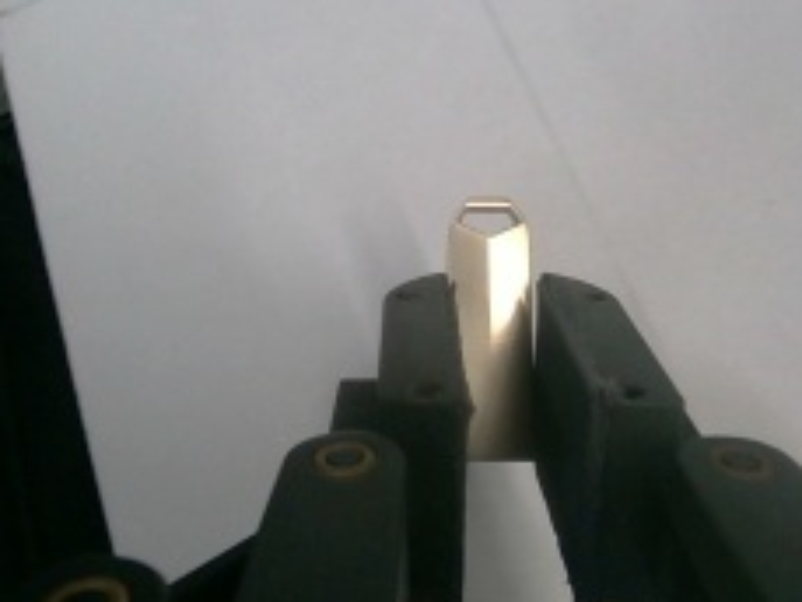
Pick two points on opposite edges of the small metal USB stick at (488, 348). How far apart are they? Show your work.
Physical size ≈ 3.2 cm
Edge pixels: (488, 201), (488, 460)
Size in the image = 460 - 201 = 259 px
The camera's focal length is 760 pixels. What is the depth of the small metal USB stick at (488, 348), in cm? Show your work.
Distance = focal length × physical size / size in the image = 760 × 3.2 / 259 = 9.4 cm
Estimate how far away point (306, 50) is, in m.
0.170
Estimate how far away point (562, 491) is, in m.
0.083
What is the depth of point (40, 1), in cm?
17.9
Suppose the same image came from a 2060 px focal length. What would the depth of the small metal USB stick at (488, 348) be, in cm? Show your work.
Distance = focal length × physical size / size in the image = 2060 × 3.2 / 259 = 25.5 cm
